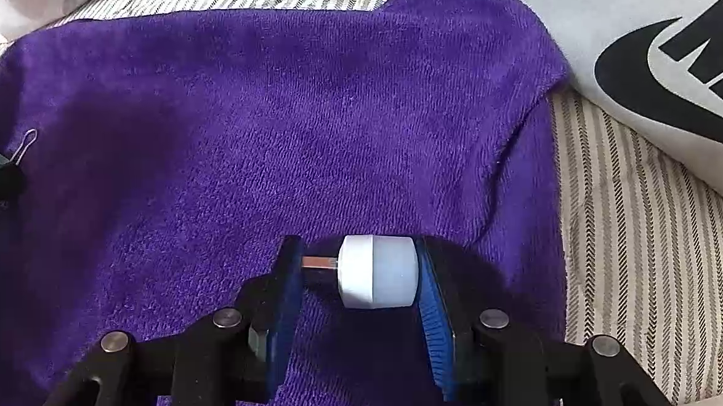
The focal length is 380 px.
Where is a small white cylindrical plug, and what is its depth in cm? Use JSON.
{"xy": [379, 272], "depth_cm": 10.3}
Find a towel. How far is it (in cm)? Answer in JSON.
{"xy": [262, 132], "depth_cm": 15.8}
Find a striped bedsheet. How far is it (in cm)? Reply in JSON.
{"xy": [662, 255], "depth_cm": 11.9}
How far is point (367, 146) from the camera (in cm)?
14.9
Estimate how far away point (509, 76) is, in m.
0.125
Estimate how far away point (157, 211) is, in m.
0.142
